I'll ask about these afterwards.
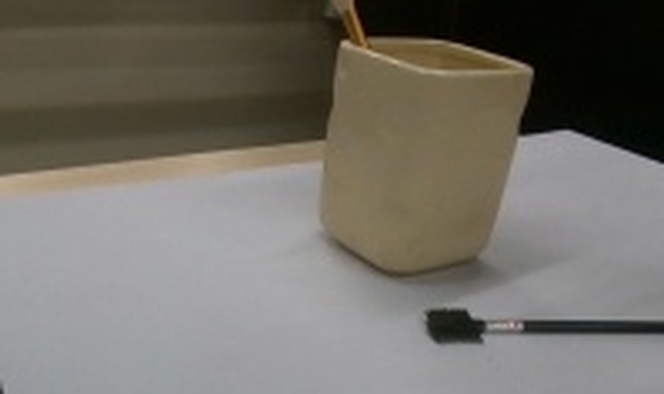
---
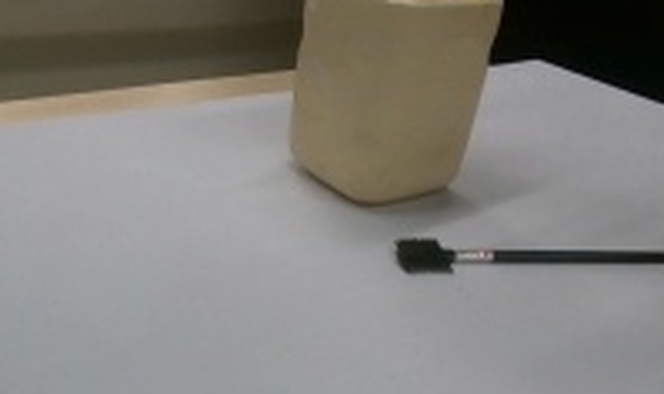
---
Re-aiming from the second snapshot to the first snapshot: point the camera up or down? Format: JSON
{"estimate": "up"}
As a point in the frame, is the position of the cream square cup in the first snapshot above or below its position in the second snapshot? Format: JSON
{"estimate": "below"}
